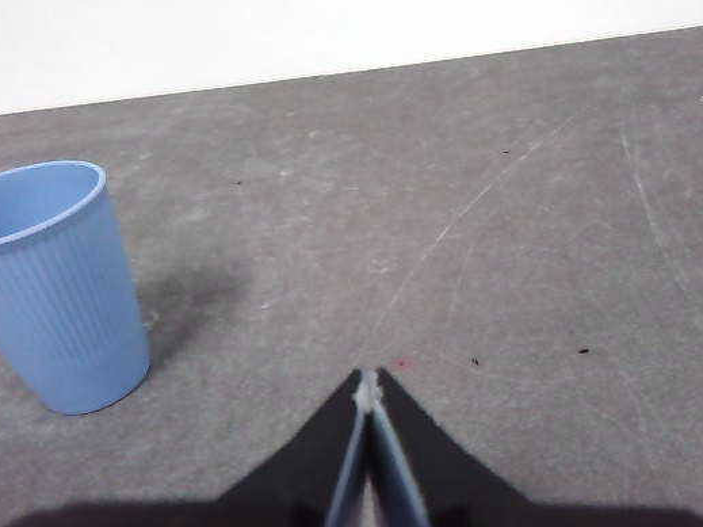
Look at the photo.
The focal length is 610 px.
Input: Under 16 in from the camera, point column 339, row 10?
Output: no
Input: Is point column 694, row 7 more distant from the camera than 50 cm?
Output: yes
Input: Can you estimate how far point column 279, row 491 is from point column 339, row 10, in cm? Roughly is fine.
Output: 68 cm
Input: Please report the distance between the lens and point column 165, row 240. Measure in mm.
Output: 447 mm
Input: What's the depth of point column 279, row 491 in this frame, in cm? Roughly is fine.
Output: 8 cm
